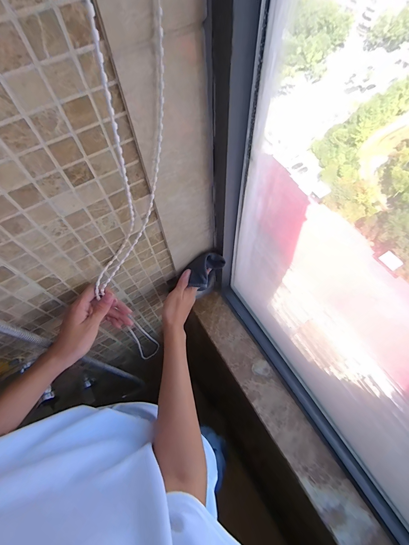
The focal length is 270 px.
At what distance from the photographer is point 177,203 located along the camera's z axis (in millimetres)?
399

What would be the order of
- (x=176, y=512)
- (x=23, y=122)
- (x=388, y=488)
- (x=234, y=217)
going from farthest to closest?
(x=388, y=488) → (x=234, y=217) → (x=176, y=512) → (x=23, y=122)

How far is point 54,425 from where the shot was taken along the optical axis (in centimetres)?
39.3

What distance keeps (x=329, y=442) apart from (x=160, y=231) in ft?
1.895

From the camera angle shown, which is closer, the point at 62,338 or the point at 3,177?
the point at 3,177

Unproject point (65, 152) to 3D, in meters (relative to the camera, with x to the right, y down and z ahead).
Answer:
(-0.134, -0.116, 0.258)

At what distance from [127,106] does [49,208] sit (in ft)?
0.455

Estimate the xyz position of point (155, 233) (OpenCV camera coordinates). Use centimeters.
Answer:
(-8.0, -6.4, 43.6)

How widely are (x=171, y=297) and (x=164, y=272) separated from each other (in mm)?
57

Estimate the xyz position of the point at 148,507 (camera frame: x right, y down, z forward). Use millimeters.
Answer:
(-59, 247, 280)

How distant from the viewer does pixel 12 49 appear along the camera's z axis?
0.605ft

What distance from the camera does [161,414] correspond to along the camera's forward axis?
0.434 metres

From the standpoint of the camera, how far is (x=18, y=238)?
30.3cm

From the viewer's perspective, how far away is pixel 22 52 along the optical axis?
0.188 meters

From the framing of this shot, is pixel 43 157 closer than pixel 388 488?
Yes

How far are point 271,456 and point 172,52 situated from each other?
1629mm

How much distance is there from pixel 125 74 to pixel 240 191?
23.0 centimetres

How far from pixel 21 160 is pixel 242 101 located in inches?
8.98

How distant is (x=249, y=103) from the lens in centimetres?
28.9

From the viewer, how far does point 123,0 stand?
0.192 metres

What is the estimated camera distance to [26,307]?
1.322 ft

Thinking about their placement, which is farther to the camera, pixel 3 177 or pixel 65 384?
pixel 65 384

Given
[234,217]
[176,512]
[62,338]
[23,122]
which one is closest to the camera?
[23,122]
